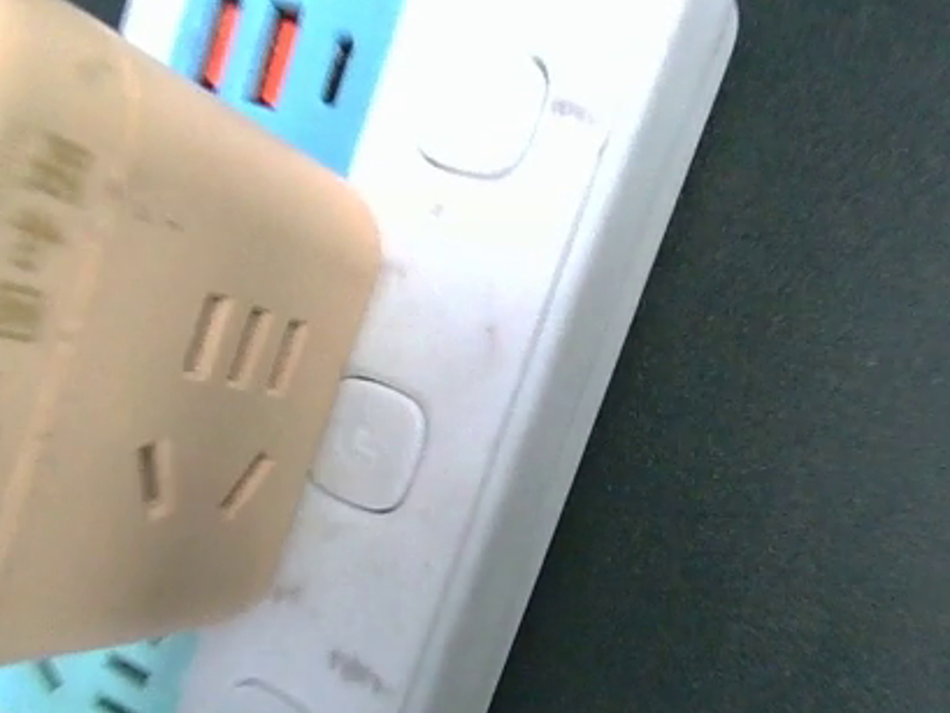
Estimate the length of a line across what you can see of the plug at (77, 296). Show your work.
Physical span: about 5.6 cm
Edges: (77, 10), (77, 649)
Apparent span = 649 - 10 = 639 px
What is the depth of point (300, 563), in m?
0.115
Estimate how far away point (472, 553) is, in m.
0.109
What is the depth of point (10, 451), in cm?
7.1
